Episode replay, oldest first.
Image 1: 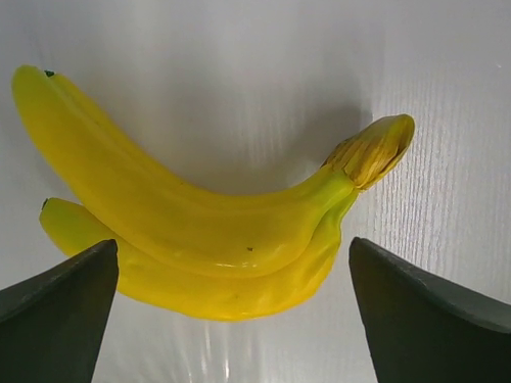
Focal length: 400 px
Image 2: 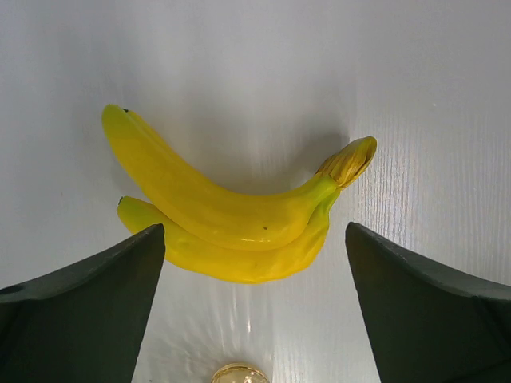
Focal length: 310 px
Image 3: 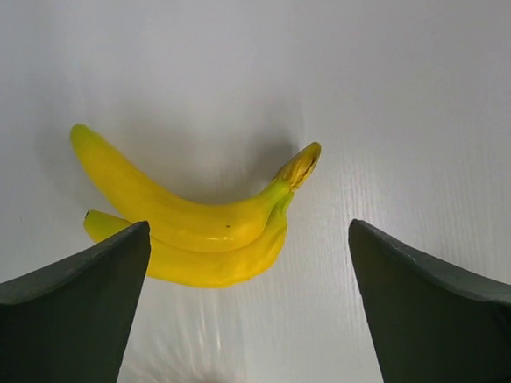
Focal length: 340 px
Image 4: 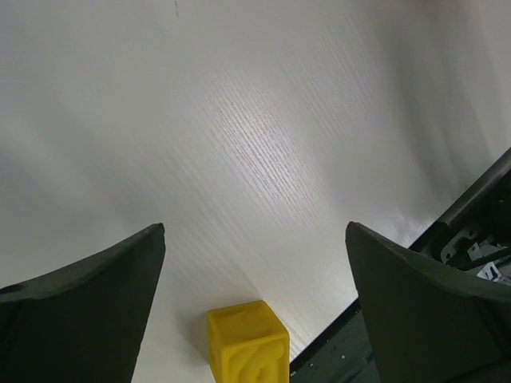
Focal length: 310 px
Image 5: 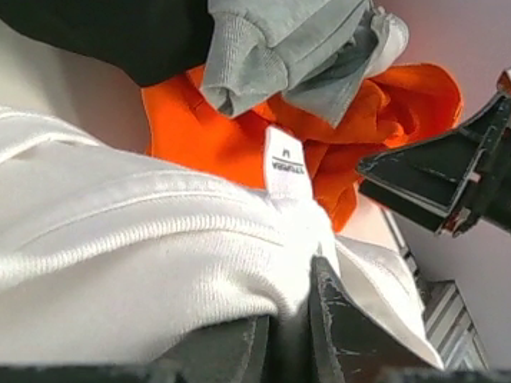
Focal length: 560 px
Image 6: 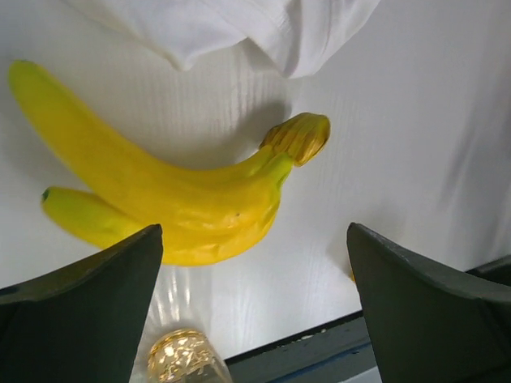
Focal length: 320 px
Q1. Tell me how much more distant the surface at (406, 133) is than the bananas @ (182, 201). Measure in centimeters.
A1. That's about 14.6 centimeters.

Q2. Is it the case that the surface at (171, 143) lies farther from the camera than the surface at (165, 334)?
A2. No

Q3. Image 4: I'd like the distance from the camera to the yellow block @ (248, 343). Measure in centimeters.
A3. The depth is 22.9 centimeters.

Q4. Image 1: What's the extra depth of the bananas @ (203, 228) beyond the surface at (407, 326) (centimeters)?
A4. The bananas @ (203, 228) is farther by 7.5 centimeters.

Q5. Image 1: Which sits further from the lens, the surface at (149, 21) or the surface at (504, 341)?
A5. The surface at (149, 21) is the more distant one.

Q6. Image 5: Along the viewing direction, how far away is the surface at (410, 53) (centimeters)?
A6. Looks like 66.5 centimeters.

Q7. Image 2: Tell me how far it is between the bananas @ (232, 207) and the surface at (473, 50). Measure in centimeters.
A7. Around 22.5 centimeters.

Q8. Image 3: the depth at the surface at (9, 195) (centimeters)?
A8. The depth is 28.6 centimeters.

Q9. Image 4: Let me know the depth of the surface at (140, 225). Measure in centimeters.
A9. 23.7 centimeters or so.

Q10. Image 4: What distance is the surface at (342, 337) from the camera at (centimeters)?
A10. About 32.2 centimeters.

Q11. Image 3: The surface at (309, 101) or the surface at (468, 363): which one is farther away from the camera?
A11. The surface at (309, 101).

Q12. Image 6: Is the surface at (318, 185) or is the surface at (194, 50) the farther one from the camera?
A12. The surface at (318, 185) sits farther back.

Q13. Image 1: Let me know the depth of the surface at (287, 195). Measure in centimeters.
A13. 20.5 centimeters, roughly.

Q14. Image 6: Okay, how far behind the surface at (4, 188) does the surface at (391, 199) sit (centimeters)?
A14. Roughly 15.6 centimeters farther from the camera.

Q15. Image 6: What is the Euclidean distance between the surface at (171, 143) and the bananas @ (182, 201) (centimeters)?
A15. Looks like 6.9 centimeters.

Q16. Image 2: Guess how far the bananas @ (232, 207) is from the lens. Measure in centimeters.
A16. I'd say 20.1 centimeters.

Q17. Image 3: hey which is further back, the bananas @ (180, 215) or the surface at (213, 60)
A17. It would be the surface at (213, 60).

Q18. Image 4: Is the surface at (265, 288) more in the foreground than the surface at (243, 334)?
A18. No

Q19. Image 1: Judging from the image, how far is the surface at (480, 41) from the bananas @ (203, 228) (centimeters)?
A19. Looks like 18.1 centimeters.

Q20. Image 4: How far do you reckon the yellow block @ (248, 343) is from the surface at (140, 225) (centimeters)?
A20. About 11.9 centimeters.

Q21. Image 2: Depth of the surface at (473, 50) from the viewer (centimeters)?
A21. I'd estimate 24.1 centimeters.

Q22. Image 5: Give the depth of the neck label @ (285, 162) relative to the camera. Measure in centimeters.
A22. Roughly 15.1 centimeters from the viewpoint.

